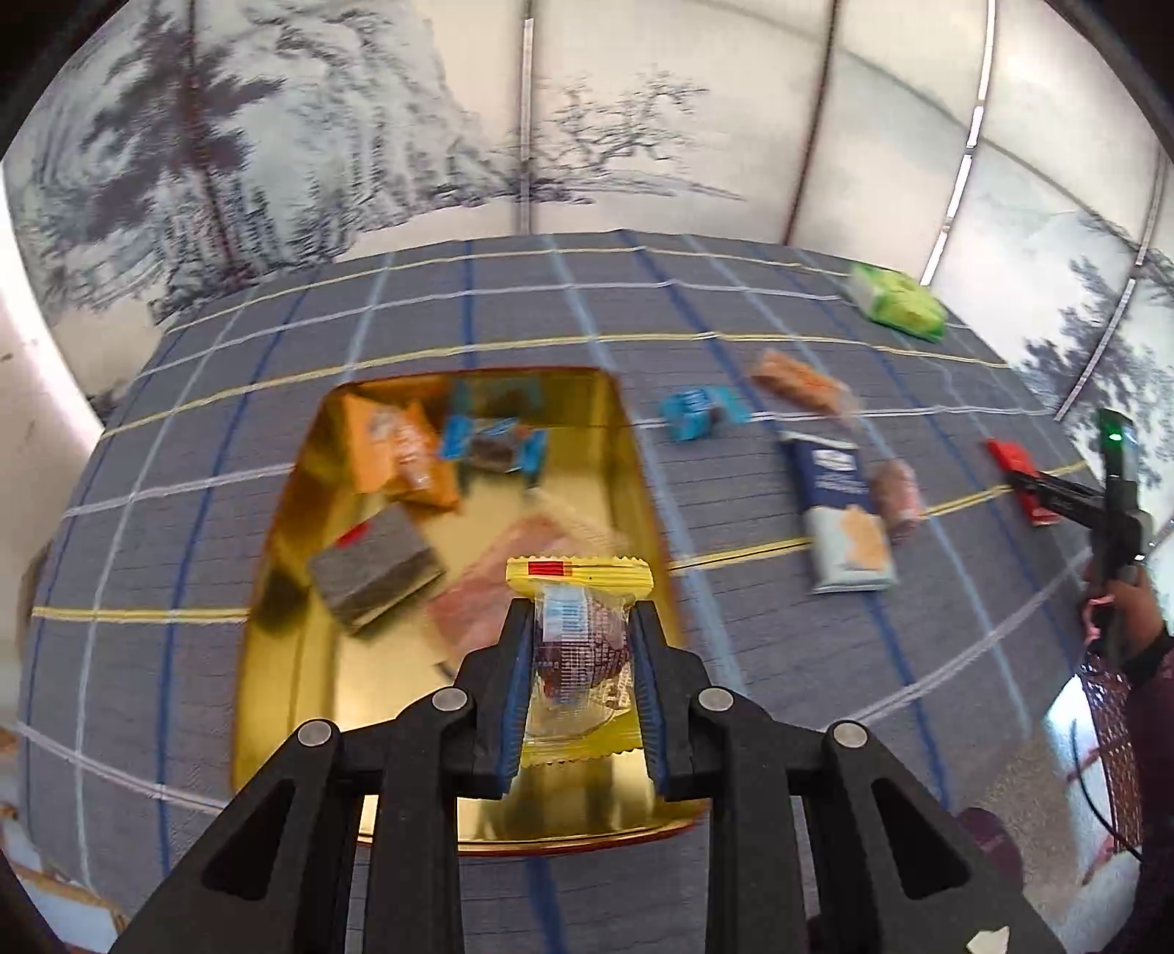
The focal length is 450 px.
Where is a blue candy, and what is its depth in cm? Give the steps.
Location: (698, 415)
Edges: (698, 386), (711, 434)
Size in pixels = sqrt((711 - 698)^2 + (434 - 386)^2) = 50 px
True size ≈ 3.4 cm
Depth = focal length * true size / size in pixels = 450 * 3.4 / 50 = 30.6 cm
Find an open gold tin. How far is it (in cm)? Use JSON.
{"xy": [294, 661], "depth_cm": 17.5}
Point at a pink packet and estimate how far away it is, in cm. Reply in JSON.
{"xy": [899, 500], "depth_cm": 23.9}
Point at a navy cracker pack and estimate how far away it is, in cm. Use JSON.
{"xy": [841, 514], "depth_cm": 24.5}
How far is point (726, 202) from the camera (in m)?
0.646
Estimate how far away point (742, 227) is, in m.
0.685
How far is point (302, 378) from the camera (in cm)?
32.5
